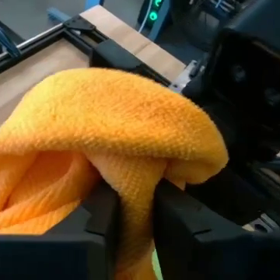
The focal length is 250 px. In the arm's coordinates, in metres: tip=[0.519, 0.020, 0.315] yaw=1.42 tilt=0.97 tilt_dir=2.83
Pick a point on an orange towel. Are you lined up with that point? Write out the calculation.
Orange towel: pixel (131, 187)
Spot straight below the gripper: (71, 275)
Error right in the image ≈ -0.009 m (measured in the arm's xy plane; from this camera angle, the point appears right of the landing spot)
Error up in the image ≈ -0.010 m (measured in the arm's xy plane; from this camera angle, the point appears above the landing spot)
Image right, in the arm's axes = (cos(yaw), sin(yaw)) = (cos(1.42), sin(1.42)) = (0.150, 0.989)
Image up, in the arm's axes = (-sin(yaw), cos(yaw)) = (-0.989, 0.150)
Move = error right × image right + error up × image up = -0.009 × (0.150, 0.989) + (-0.010) × (-0.989, 0.150) = (0.009, -0.010) m
Goal = tip + move = (0.519, 0.020) + (0.009, -0.010) = (0.528, 0.010) m
Distance to move = √(0.009² + (-0.010)²) = 0.013 m
Lined up (within 0.02 m)? 0.013 < 0.02, so yes
